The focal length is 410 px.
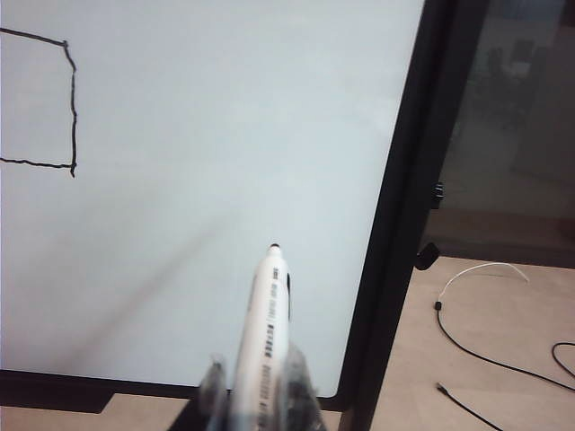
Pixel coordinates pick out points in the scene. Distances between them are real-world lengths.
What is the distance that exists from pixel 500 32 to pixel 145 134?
6.241 ft

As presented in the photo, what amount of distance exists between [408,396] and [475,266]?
3.554 feet

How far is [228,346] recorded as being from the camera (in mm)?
369

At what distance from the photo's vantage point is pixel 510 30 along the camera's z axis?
1.745 meters

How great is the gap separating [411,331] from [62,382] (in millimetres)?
1388

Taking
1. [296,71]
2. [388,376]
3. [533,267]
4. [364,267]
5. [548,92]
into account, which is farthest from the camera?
[533,267]

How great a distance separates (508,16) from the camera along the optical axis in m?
1.725

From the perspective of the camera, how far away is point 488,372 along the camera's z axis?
4.612 ft

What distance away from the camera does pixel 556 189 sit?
205.2cm

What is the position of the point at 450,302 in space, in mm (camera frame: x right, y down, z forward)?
(686, 383, 1783)

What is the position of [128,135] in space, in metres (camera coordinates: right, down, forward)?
(-0.117, -0.057, 0.294)

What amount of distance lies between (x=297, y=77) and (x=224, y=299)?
191mm

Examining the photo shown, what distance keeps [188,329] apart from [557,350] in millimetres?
1679

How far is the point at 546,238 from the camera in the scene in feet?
7.110

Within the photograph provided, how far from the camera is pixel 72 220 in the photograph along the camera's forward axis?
32.0cm

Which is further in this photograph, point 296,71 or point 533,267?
point 533,267

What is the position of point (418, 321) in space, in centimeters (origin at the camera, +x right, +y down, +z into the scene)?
(49.8, 42.7, 162.6)

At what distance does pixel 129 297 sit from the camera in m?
0.348

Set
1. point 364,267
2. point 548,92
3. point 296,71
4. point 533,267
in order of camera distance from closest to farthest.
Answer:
point 296,71
point 364,267
point 548,92
point 533,267

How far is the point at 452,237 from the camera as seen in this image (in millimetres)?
2157

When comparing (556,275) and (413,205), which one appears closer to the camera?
(413,205)

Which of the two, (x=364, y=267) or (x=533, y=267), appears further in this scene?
(x=533, y=267)

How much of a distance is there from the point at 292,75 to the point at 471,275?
1997mm
